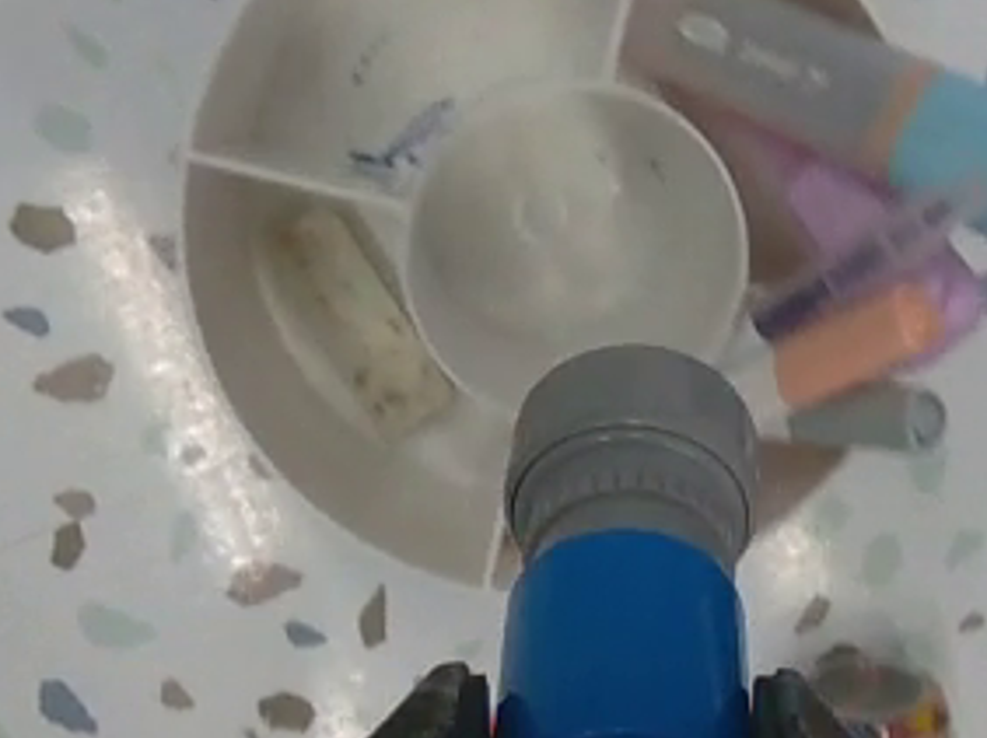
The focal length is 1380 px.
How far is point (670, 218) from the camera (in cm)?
25.2
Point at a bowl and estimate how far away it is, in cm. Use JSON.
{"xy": [369, 22], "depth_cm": 27.8}
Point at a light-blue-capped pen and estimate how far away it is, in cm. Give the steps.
Pixel: (873, 82)
Opposite edges: (841, 167), (896, 46)
Size in pixels = √((896 − 841)² + (167 − 46)²) = 133 px
Real size ≈ 2.4 cm
Depth = focal length × real size ÷ size in pixels = 1380 × 2.4 ÷ 133 = 24.9 cm
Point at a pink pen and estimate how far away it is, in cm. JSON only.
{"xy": [838, 232], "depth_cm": 26.6}
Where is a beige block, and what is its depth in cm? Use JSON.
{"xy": [337, 323], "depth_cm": 31.5}
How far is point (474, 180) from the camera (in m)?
0.24
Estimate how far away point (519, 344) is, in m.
0.25
